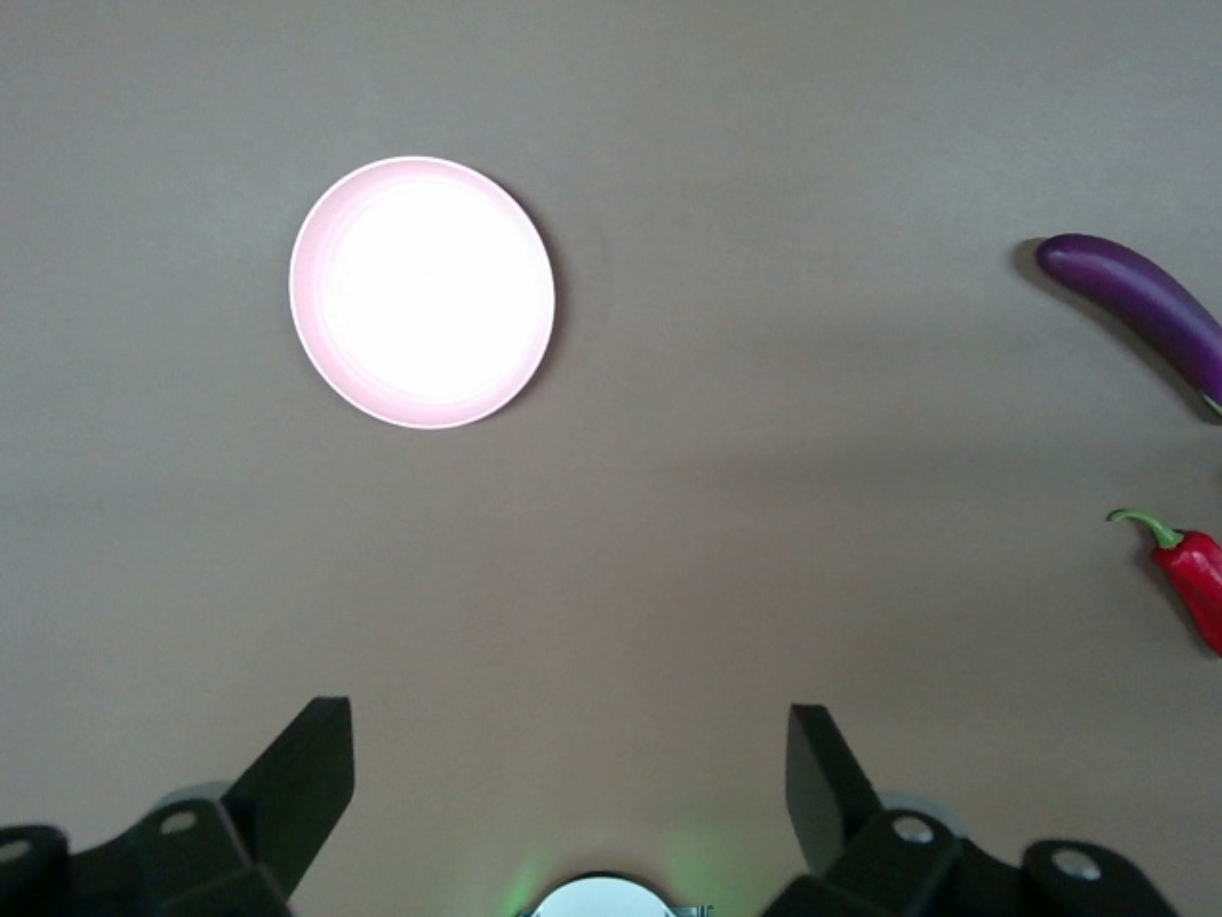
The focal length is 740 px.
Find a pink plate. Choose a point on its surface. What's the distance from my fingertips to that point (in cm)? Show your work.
Where the fingertips would meet: at (570, 746), depth ≈ 16.4 cm
Pink plate: at (422, 291), depth ≈ 56.2 cm
Forward = object depth − fingertip depth = 56.2 − 16.4 = 39.8 cm
Right of the fingertips ≈ -13.7 cm
Down from the fingertips ≈ -19.5 cm
Straight-line distance = √(forward² + right² + down²) = √(39.8² + (-13.7)² + (-19.5)²) = 46.4 cm
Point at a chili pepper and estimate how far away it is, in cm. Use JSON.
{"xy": [1186, 554], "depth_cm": 58.5}
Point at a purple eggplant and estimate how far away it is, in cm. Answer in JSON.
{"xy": [1093, 266], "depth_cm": 52.3}
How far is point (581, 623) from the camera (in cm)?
64.1
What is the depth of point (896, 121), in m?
0.534
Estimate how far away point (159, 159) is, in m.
0.548
